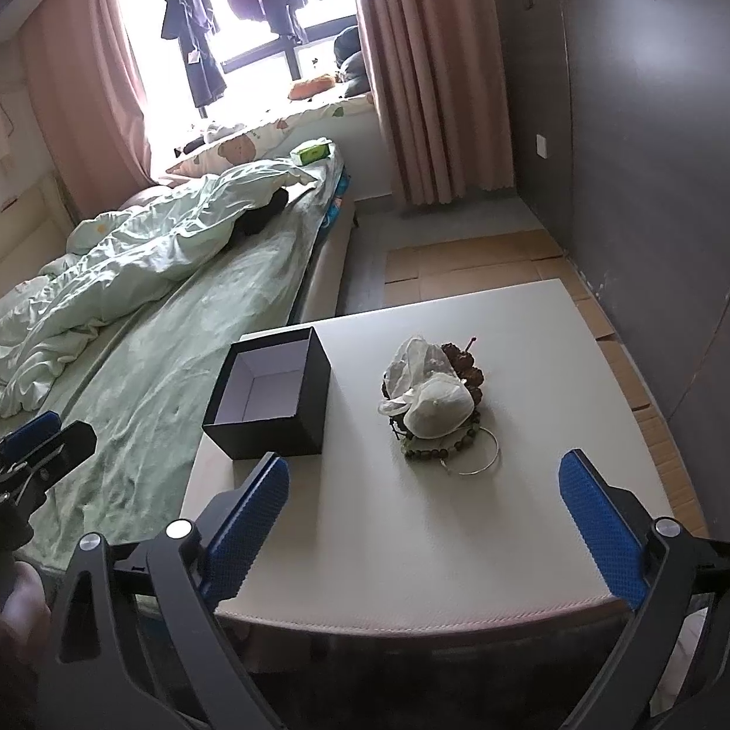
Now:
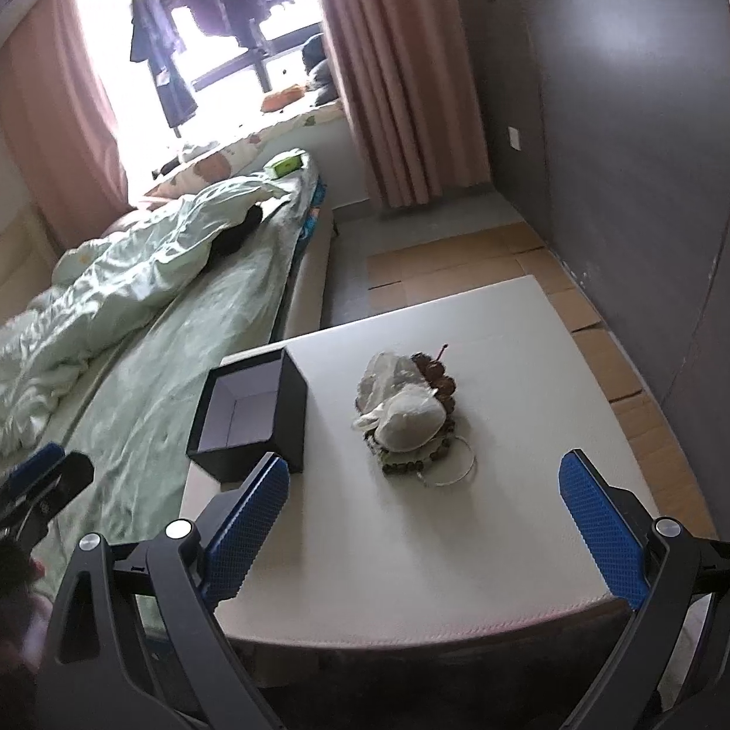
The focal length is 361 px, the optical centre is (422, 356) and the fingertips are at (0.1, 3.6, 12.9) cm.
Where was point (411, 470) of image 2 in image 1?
[435, 458]
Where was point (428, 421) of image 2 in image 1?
[457, 409]
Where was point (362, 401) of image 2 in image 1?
[390, 386]
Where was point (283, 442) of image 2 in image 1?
[307, 420]
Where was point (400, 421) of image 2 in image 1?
[430, 407]
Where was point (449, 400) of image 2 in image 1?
[476, 391]
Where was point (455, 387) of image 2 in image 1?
[482, 379]
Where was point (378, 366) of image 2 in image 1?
[409, 351]
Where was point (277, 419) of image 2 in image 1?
[302, 397]
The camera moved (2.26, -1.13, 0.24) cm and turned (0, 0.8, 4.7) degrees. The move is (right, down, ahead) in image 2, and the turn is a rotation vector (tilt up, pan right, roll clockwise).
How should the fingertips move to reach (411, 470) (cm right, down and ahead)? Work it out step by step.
Match in image 1: (435, 458)
Lens distortion: small
Without the rotation = (435, 458) rotated by (0, -0.8, -4.7) degrees = (438, 457)
Disparity in x = 438 - 411 = 27 px
Pixels from centre = 438 - 422 = 16 px
Depth = (focal length * move right - pixels from centre * move ahead) / disparity = (361 * 2.26 - 16 * 0.24) / 27 = (815.86 - 3.84) / 27 = 812.02 / 27 = 30.1 cm
Right of the camera ≈ -1.0 cm
Down from the camera ≈ 9.9 cm
Offset = (right, down, depth) - fingertips = (-1.0, 9.9, 30.1) - (0.1, 3.6, 12.9) = (-1.1, 6.3, 17.2) cm
Between the fingers? no
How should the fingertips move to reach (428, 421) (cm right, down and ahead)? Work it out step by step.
Match in image 1: (457, 409)
Lens distortion: small
Without the rotation = (457, 409) rotated by (0, -0.8, -4.7) degrees = (456, 406)
Disparity in x = 456 - 428 = 28 px
Pixels from centre = 456 - 422 = 34 px
Depth = (focal length * move right - pixels from centre * move ahead) / disparity = (361 * 2.26 - 34 * 0.24) / 28 = (815.86 - 8.16) / 28 = 807.7 / 28 = 28.8 cm
Right of the camera = (x - centre x) * depth / focal length = (428 - 422) * 28.8 / 361 = 0.5 cm
Down from the camera = (y - centre y) * depth / focal length = (421 - 356) * 28.8 / 361 = 5.2 cm
Offset = (right, down, depth) - fingertips = (0.5, 5.2, 28.8) - (0.1, 3.6, 12.9) = (0.4, 1.6, 15.9) cm
Between the fingers? no
